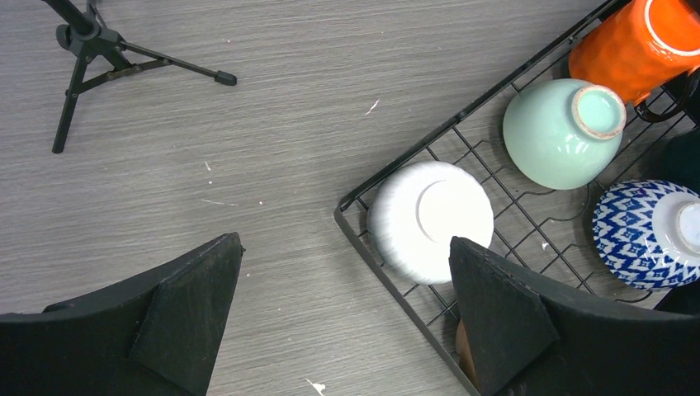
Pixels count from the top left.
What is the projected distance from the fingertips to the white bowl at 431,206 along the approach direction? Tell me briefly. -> 98mm ahead.
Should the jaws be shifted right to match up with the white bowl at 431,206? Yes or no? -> yes
